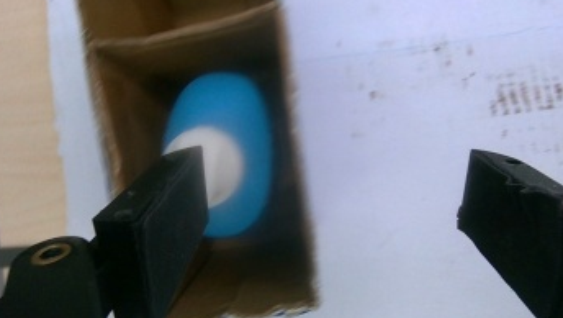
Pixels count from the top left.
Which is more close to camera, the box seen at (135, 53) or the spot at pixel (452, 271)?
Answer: That's the box seen at (135, 53).
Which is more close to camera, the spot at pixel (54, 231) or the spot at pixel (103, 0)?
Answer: That's the spot at pixel (103, 0).
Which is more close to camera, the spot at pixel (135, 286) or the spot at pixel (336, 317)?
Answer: That's the spot at pixel (135, 286).
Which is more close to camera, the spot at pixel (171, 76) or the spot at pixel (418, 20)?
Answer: That's the spot at pixel (171, 76).
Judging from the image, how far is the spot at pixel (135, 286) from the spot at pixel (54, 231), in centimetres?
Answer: It's about 36.4 cm.
